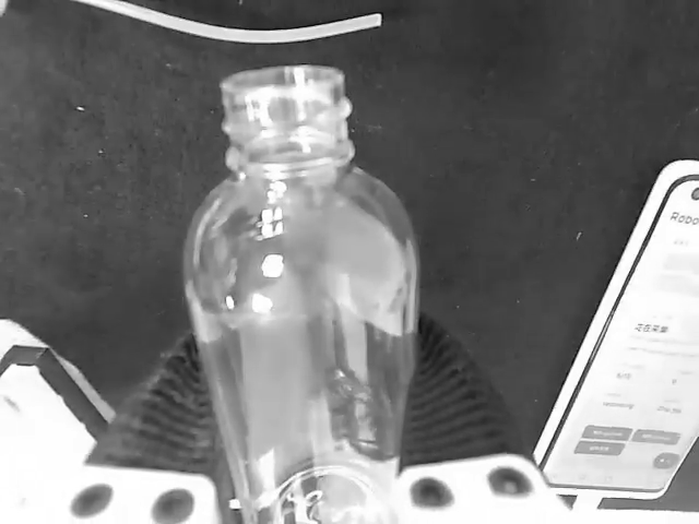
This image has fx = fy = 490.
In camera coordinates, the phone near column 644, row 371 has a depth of 211 millimeters.
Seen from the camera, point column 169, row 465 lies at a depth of 84 millimeters.
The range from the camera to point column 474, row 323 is 203 millimeters.
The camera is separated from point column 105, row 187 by 169 millimeters.
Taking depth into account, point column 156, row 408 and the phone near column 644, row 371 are 202 millimeters apart.
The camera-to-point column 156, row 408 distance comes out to 95 millimeters.
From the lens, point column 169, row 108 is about 159 millimeters away.
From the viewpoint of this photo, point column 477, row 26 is 155 millimeters away.
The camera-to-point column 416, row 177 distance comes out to 175 millimeters.
